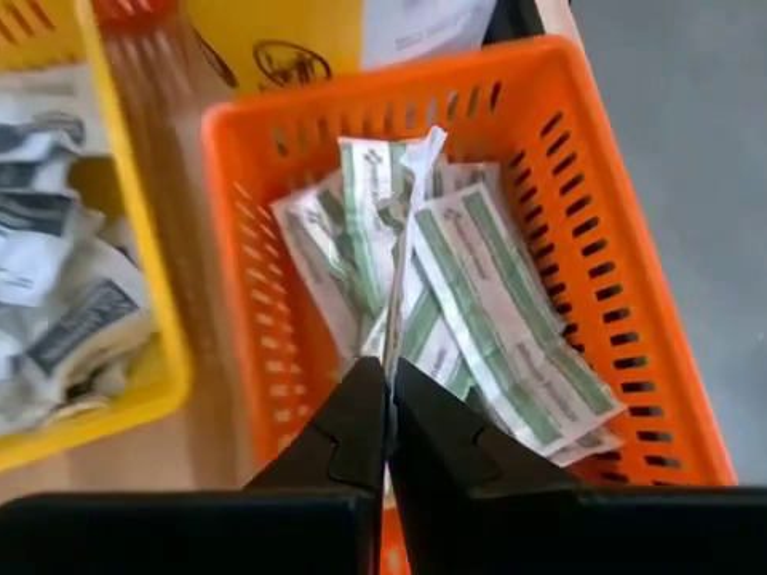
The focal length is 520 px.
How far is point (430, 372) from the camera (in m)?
0.15
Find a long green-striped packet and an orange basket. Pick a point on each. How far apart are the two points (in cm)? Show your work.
Long green-striped packet: at (544, 390), depth ≈ 15.3 cm
Orange basket: at (512, 96), depth ≈ 16.5 cm
Offset across the image ≈ 9.2 cm
Depth offset = 16.5 − 15.3 = 1.2 cm
Straight-line distance = √(offset across the image² + depth offset²) = √(9.2² + 1.2²) = 9.3 cm
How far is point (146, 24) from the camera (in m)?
0.22
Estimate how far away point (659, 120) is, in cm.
109.3
